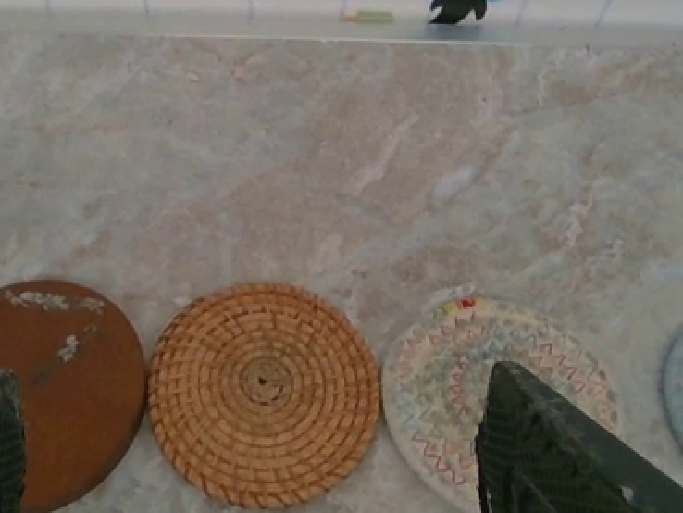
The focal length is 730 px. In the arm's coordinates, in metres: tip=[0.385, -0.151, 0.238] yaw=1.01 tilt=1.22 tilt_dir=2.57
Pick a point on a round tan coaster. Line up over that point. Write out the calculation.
Round tan coaster: at (263, 393)
Spot straight below the gripper: below the image
Offset right in the image ≈ 0.010 m
Offset up in the image ≈ 0.102 m
Image right, in the arm's axes = (cos(yaw), sin(yaw)) = (cos(1.01), sin(1.01)) = (0.532, 0.847)
Image up, in the arm's axes = (-sin(yaw), cos(yaw)) = (-0.847, 0.532)
Move = offset right * image right + offset up * image up = 0.010 * (0.532, 0.847) + 0.102 * (-0.847, 0.532) = (-0.081, 0.063) m
New position = tip + move = (0.385, -0.151) + (-0.081, 0.063) = (0.304, -0.088) m
Length of the move = sqrt((-0.081)^2 + 0.063^2) = 0.103 m
Lined up already (within 0.02 m)? 0.103 >= 0.02, so no
